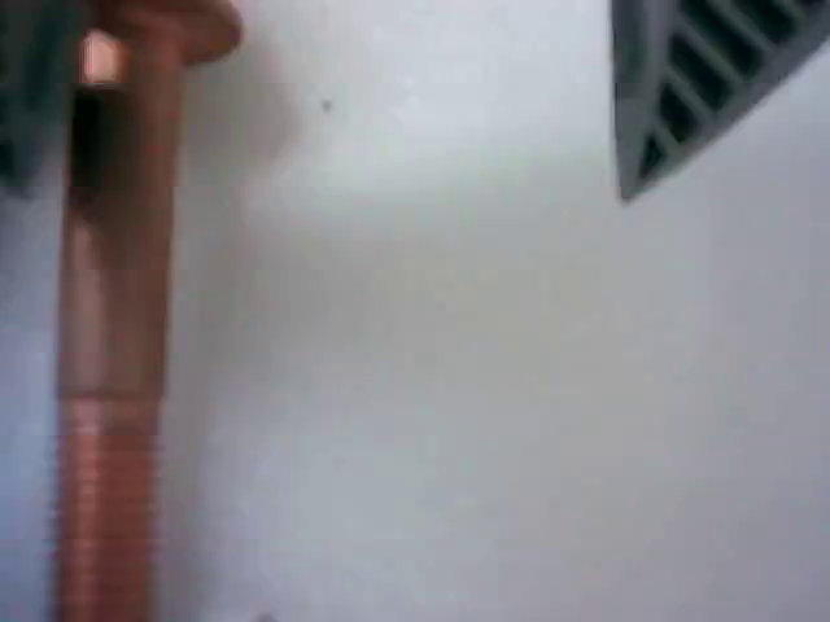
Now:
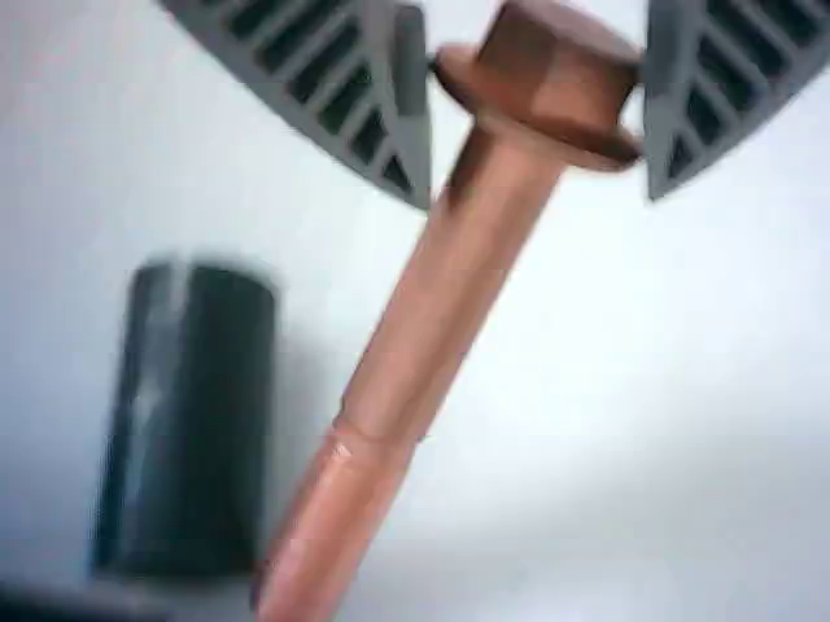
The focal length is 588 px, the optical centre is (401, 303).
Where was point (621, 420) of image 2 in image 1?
out of view
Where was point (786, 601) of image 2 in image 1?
out of view
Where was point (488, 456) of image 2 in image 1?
out of view
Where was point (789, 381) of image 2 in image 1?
out of view
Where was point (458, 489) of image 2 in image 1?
out of view
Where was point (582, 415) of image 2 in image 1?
out of view
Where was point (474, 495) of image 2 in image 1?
out of view
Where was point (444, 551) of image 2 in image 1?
out of view
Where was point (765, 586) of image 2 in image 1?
out of view
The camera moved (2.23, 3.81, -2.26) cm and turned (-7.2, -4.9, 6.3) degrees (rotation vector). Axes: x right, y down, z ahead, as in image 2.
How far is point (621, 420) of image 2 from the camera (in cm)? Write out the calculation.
Same point in image 1: out of view, so can't triangulate
Depth: about 17.5 cm
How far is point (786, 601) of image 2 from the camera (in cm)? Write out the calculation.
Same point in image 1: out of view, so can't triangulate
Depth: about 20.9 cm
